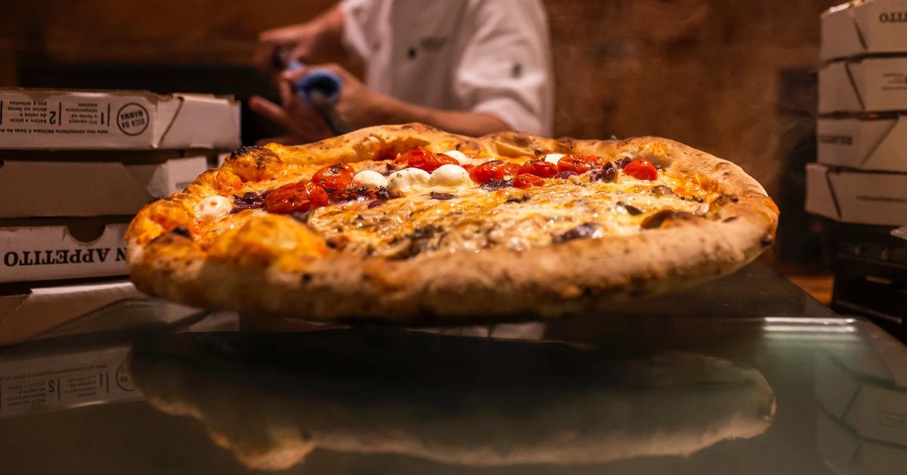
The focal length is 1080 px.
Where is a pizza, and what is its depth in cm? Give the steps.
Pixel: (449, 228)
Endpoints: (127, 237), (775, 214)
Size in pixels = √((775 - 127)² + (237 - 214)²) = 648 px
Physical size ≈ 32.0 cm
Distance from the camera = focal length · physical size / size in pixels = 1080 · 32.0 / 648 = 53.3 cm
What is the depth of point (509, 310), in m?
0.476
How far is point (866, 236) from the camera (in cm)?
69.5
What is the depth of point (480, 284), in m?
0.471
